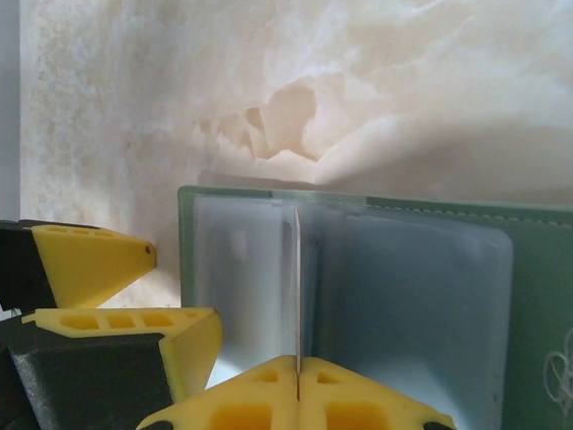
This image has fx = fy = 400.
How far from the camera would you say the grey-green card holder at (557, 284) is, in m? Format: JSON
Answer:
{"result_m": 0.083}
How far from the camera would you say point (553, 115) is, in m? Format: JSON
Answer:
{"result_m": 0.085}
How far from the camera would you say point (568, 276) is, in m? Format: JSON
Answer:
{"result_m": 0.081}
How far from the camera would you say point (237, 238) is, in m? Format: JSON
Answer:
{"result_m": 0.164}
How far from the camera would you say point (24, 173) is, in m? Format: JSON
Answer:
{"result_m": 0.511}
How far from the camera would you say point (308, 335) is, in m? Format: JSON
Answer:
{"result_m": 0.134}
